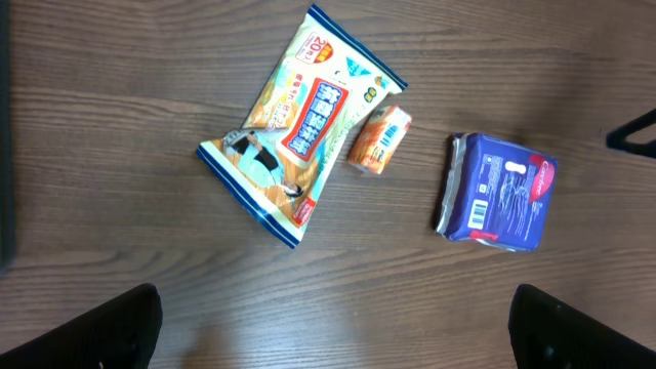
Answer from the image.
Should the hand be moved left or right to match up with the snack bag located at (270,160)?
Left

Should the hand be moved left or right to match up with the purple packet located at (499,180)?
Right

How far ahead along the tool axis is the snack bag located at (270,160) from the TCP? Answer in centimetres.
23.9 cm

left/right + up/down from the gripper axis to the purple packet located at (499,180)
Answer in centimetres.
Right 19.9 cm; down 9.3 cm

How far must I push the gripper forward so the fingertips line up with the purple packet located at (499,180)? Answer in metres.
0.280 m

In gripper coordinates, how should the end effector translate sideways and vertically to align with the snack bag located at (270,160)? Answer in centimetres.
Left 5.9 cm; down 5.2 cm

